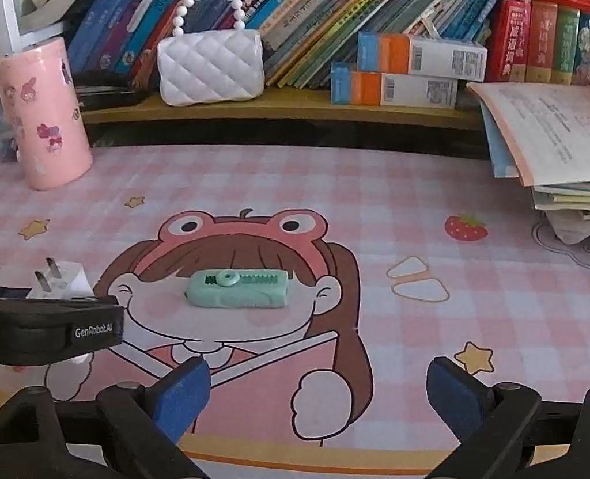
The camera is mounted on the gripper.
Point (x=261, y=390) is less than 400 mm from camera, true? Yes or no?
yes
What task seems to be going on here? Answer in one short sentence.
The gripper seems to be about to pick up an object from the desk.
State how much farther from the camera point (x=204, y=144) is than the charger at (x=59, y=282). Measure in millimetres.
263
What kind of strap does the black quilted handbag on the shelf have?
The handbag is white; its strap is beaded.
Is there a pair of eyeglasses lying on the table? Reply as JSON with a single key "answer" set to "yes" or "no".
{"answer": "no"}
